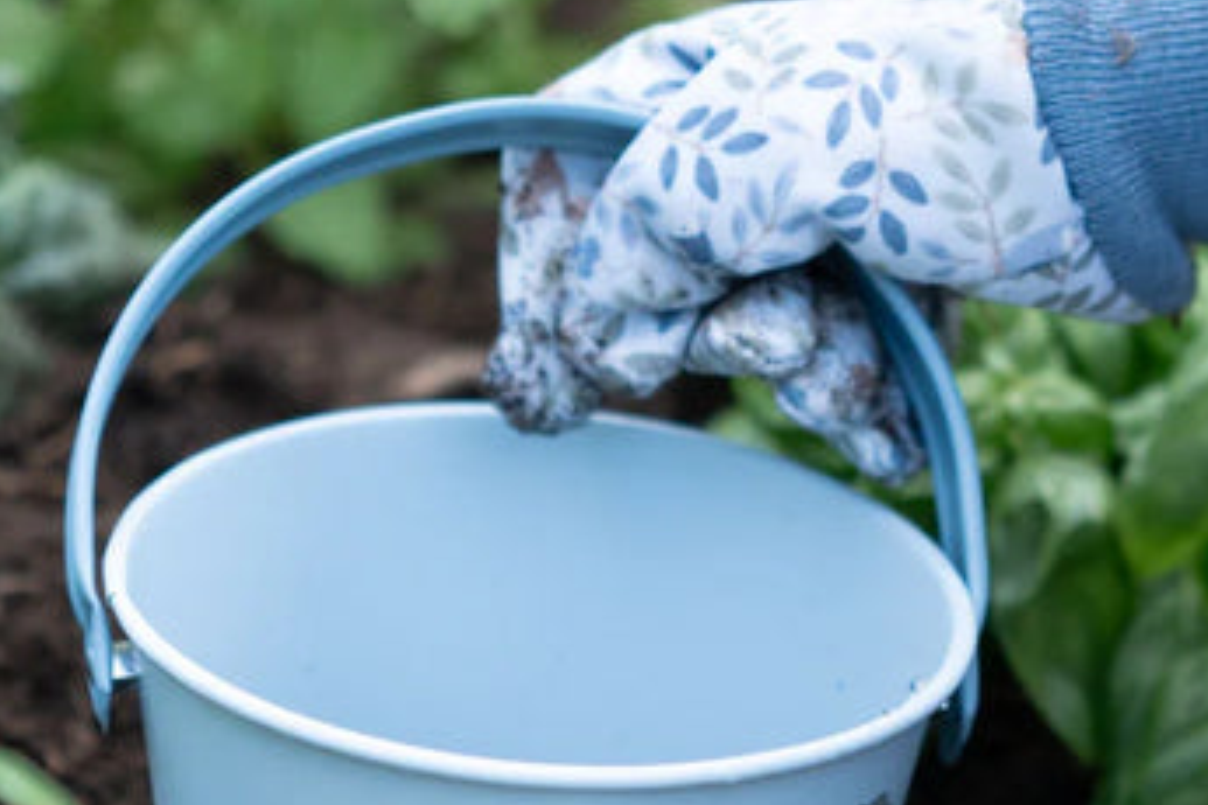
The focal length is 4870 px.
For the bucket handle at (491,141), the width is 6 inches.
